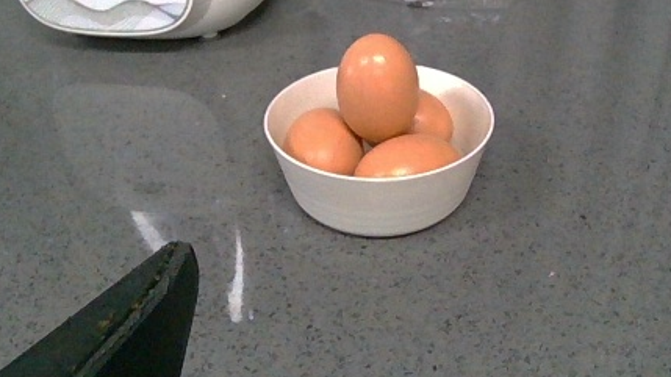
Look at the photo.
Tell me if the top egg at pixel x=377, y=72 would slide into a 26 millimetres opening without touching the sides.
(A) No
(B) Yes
(A) No
